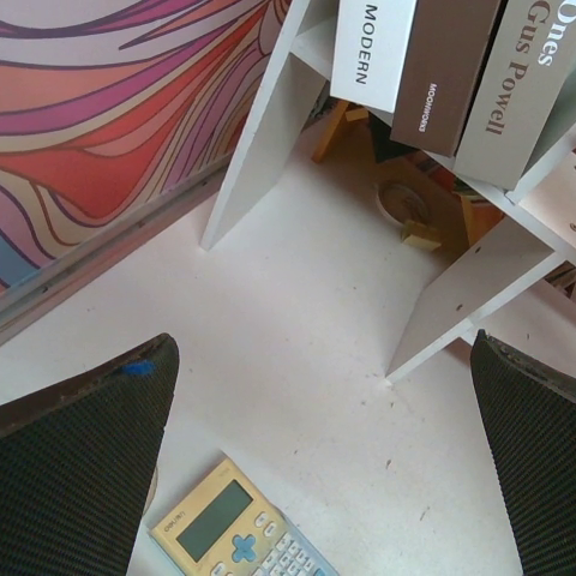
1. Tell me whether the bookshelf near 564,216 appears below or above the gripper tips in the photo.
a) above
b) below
a) above
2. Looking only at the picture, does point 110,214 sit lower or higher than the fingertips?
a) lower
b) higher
b) higher
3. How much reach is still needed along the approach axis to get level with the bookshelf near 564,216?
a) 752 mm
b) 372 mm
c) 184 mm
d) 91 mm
c) 184 mm
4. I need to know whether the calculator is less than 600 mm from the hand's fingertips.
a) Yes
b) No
a) Yes
